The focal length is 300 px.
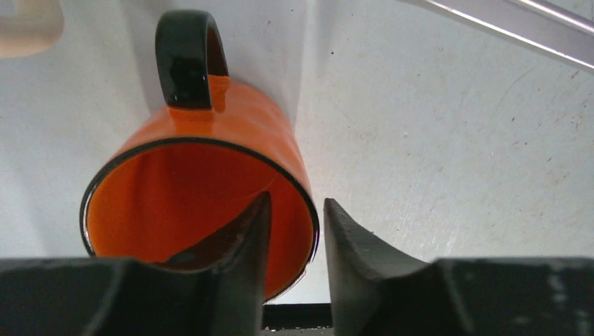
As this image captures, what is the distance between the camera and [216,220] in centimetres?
18.0

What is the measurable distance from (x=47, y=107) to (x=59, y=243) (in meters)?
0.106

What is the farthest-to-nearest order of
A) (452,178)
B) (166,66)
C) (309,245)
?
1. (452,178)
2. (309,245)
3. (166,66)

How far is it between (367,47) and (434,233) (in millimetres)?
163

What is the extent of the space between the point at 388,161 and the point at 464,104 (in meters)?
0.060

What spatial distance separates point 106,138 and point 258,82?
99 mm

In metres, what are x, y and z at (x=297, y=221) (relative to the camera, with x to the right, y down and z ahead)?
(-0.001, 0.024, 0.141)

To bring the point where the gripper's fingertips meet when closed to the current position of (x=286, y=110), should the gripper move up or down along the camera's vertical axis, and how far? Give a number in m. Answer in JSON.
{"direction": "up", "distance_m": 0.053}

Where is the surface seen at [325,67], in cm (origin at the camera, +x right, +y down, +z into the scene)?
(1.5, -5.8, 17.2)

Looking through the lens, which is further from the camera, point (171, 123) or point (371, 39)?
point (371, 39)

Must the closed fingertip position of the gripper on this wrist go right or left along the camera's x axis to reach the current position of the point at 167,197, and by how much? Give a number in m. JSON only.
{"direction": "left", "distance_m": 0.072}

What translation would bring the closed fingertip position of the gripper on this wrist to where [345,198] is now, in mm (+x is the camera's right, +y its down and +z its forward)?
(36, 4, 71)

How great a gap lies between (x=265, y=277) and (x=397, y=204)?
5.49 inches

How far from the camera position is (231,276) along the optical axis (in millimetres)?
65

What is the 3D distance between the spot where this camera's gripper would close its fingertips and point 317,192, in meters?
0.067

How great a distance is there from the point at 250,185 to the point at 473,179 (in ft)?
0.540

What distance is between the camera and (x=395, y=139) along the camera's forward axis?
0.200m

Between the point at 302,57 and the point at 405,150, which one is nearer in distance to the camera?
the point at 302,57

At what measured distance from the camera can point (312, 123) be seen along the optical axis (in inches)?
7.43

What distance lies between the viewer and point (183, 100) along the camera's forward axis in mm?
102

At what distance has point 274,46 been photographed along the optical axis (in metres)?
0.164

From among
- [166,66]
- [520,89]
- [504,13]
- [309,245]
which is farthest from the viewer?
[520,89]

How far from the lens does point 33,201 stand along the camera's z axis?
0.197 m

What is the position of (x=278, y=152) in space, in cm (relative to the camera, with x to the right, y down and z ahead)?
(-0.7, -0.6, 11.2)

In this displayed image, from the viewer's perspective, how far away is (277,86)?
0.573 ft

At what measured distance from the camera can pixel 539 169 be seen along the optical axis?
224 millimetres

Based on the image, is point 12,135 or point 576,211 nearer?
point 12,135
